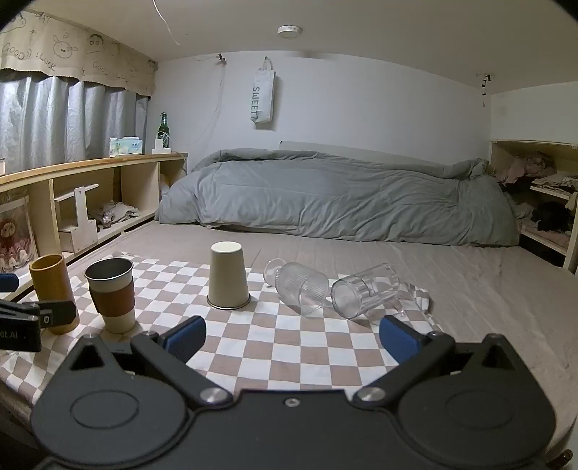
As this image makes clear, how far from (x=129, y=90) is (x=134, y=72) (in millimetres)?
127

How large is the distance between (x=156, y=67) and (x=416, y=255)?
1861 millimetres

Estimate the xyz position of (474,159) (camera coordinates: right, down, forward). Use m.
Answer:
(1.152, -0.586, 1.376)

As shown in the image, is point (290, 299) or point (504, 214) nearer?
point (290, 299)

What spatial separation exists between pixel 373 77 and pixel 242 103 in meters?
0.78

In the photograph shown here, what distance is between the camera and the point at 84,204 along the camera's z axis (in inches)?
26.50

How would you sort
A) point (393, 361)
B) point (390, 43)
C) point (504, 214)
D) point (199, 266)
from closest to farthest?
point (393, 361) < point (199, 266) < point (390, 43) < point (504, 214)

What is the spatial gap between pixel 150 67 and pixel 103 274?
1.58m

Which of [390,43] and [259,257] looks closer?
[259,257]

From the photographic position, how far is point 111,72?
89.5 cm

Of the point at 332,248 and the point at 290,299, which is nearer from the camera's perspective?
the point at 290,299

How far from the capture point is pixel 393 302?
49.6cm

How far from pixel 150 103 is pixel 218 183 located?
34.53 inches

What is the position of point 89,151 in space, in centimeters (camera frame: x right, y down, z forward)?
(-99.9, -48.3, 95.6)

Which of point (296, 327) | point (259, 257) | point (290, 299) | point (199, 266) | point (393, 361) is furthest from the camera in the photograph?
point (259, 257)

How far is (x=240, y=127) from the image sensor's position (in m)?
1.42

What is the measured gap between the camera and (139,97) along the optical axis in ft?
4.07

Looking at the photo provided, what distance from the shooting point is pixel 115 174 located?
1.14 m

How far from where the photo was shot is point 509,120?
1119 mm

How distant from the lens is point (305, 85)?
1.32m

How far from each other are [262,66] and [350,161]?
758 mm

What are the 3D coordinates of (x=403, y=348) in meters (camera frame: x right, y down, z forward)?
(0.046, 0.041, 0.103)

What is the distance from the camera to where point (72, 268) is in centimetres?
60.2
